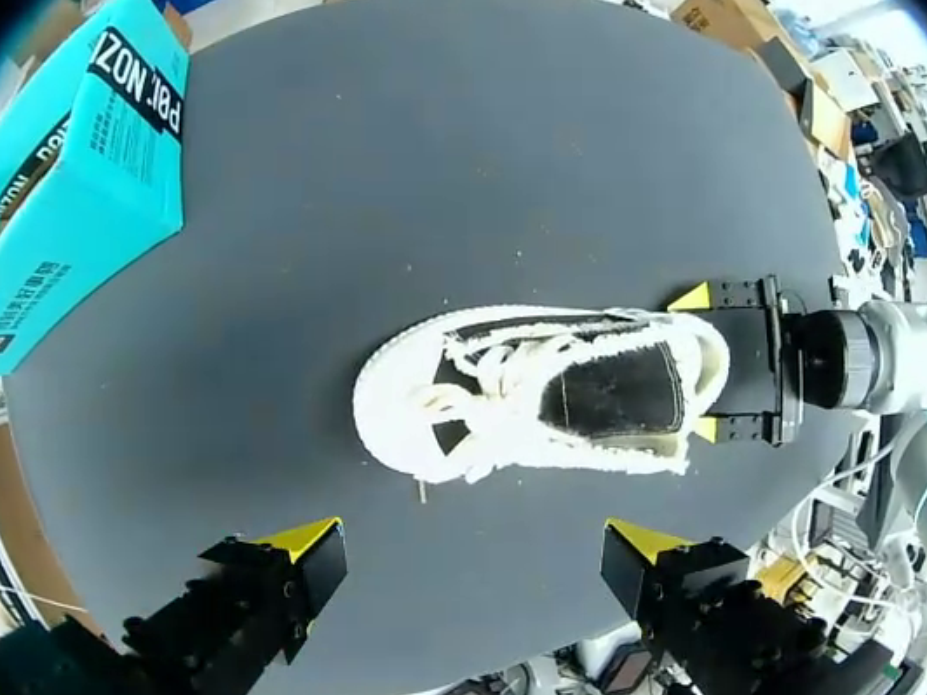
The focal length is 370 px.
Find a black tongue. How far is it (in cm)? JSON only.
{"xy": [624, 394], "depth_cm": 17.1}
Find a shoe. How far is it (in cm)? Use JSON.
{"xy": [481, 391], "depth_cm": 18.9}
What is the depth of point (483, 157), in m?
0.227
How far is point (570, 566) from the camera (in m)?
0.285
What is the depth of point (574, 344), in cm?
17.1
